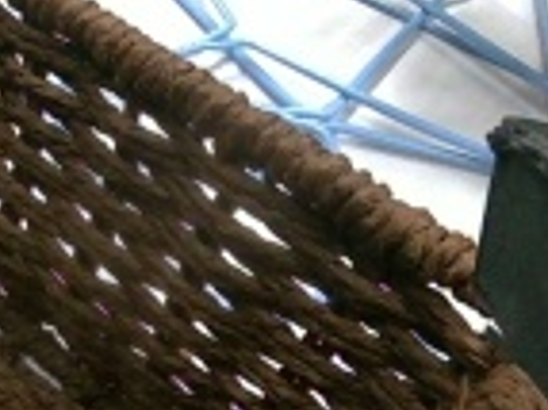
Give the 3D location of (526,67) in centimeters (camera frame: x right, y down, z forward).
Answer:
(11.0, -6.0, 38.6)

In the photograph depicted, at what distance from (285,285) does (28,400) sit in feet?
0.34

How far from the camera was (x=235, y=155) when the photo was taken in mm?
149

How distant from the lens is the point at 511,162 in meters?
0.11

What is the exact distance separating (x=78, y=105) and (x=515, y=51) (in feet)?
0.91

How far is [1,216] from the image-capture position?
20.4 centimetres

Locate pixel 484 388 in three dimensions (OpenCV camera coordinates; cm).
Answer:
(2.7, 2.4, 10.9)

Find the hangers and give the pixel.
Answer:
[362,21]

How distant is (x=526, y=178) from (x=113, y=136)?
92mm

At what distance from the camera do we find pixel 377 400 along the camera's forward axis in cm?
15.3

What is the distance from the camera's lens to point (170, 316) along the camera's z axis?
0.18m

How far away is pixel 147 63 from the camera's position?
154 millimetres

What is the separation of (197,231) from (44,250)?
53mm

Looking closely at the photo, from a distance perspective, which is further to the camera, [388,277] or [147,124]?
[147,124]

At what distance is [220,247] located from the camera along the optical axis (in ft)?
0.54

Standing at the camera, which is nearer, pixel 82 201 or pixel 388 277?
pixel 388 277

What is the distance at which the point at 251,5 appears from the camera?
38.4cm
